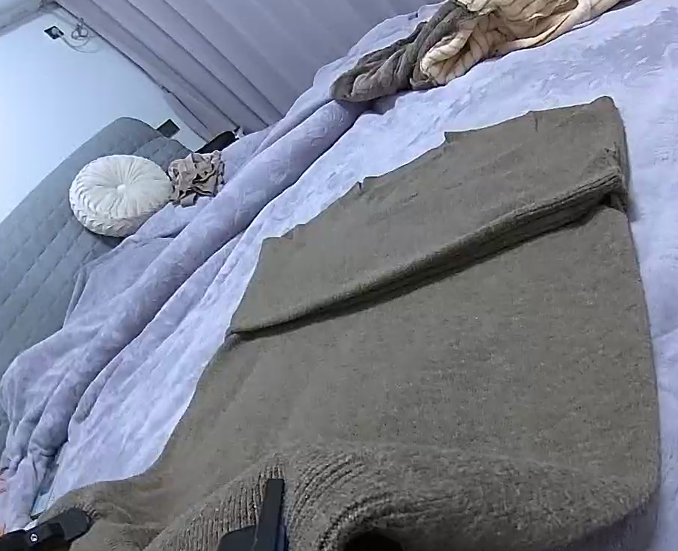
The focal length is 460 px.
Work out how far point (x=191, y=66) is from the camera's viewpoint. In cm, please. 213.8cm
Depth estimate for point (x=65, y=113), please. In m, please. 1.788m
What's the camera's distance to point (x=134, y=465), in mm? 427mm
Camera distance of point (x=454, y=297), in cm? 29.7cm
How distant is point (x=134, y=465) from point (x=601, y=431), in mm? 449mm
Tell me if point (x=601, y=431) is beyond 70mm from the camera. yep
